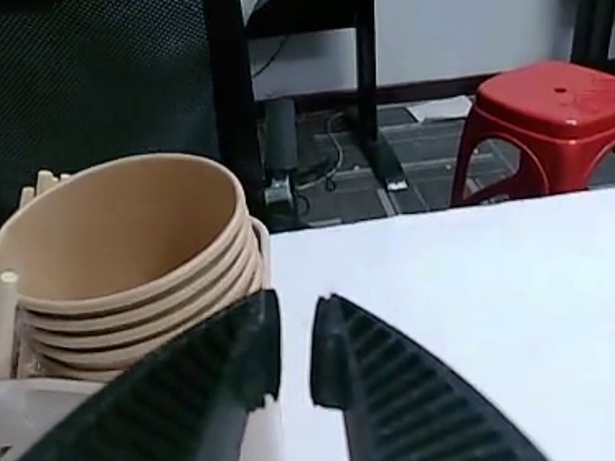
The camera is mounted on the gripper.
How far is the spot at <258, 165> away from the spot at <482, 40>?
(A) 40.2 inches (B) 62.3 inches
(B) 62.3 inches
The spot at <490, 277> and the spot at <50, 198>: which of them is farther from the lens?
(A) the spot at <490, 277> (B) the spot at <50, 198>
(A) the spot at <490, 277>
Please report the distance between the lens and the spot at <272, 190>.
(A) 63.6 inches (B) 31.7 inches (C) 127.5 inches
(B) 31.7 inches
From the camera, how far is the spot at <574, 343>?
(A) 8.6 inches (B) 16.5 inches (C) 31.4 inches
(B) 16.5 inches
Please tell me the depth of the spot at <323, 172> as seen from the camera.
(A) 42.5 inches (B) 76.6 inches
(B) 76.6 inches
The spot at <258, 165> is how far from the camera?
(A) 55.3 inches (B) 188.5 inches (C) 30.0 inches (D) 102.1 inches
(C) 30.0 inches
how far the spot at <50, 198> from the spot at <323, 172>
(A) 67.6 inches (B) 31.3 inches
(A) 67.6 inches
